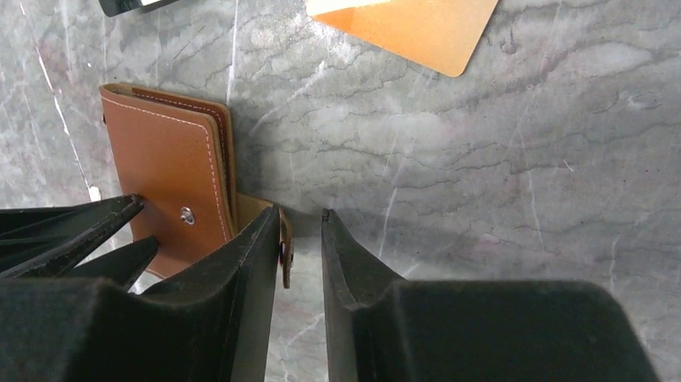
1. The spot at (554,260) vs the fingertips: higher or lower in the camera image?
lower
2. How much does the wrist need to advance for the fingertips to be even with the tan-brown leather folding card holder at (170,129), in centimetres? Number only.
3.0
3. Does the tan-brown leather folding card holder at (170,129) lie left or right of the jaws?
left
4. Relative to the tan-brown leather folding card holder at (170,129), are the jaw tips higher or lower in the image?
lower
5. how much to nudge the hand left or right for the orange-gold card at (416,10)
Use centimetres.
3.5 to the right
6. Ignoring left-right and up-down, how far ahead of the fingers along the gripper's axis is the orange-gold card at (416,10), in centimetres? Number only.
2.4
